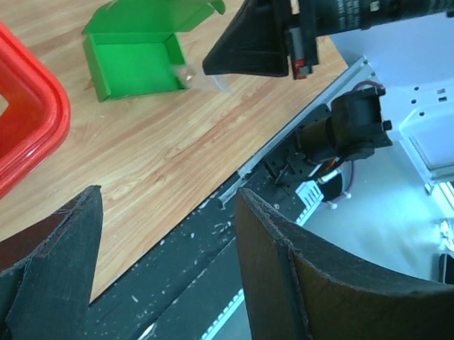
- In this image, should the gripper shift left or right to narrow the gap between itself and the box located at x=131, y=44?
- left
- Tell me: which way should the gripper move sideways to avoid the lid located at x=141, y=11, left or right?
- right
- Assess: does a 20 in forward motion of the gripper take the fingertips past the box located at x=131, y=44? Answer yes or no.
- yes
